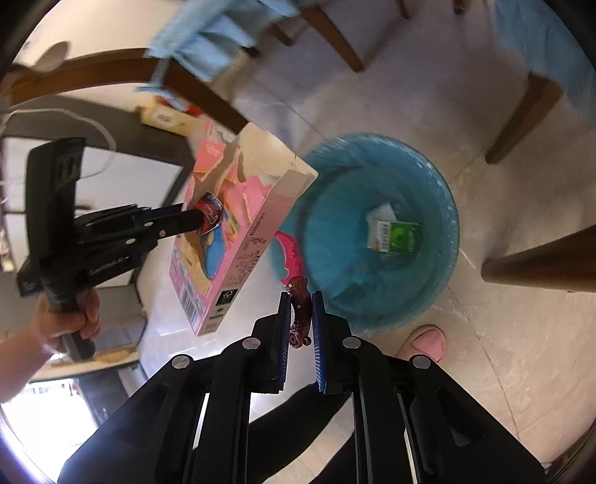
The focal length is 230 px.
Please tell me the depth of the box @ (231, 238) as seen from the camera. In inches, please. Answer: Roughly 5.7 in from the viewpoint.
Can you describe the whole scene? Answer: Two black grippers are at work over a blue bin on a shiny grey tiled floor, one holding an open pink box and the other a curved pink and dark red object. A green and white item lies inside the bin, and a foot in a pink slipper is next to it. Wooden chair legs and light blue fabric covers are around the edges, and a hand on the left holds the handle of one gripper.
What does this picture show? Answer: A hand-held gripper holds a pink and dark red curved object by a blue bin, while a second gripper holds an open pink box beside it.
